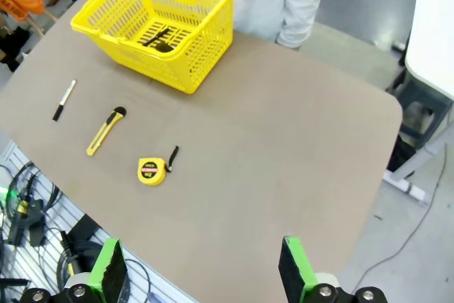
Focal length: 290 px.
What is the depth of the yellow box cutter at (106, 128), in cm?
72.0
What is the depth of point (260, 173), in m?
0.573
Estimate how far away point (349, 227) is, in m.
0.495
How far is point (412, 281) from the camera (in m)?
1.121
